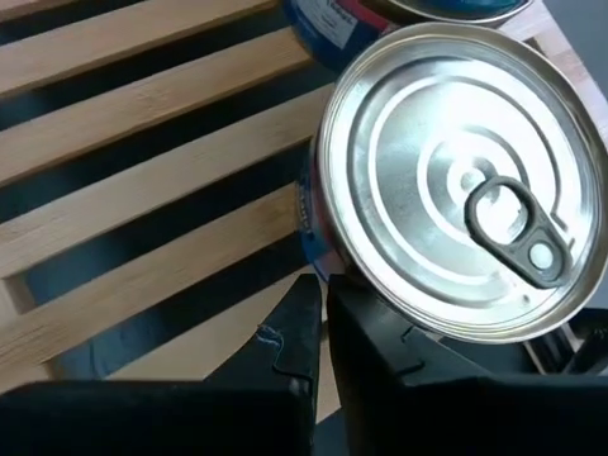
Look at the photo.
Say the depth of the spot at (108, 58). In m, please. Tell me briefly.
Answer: The estimated depth of the spot at (108, 58) from the camera is 0.137 m.
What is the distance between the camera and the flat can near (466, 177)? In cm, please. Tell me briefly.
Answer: The estimated depth of the flat can near (466, 177) from the camera is 10.7 cm.
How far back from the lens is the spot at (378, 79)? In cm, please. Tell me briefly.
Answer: The spot at (378, 79) sits 10.6 cm from the camera.
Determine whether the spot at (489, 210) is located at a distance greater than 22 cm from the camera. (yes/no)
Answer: No.
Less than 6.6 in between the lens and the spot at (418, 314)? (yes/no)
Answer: Yes.
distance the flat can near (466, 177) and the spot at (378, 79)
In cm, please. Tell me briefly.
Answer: distance from the flat can near (466, 177) to the spot at (378, 79) is roughly 3.4 cm
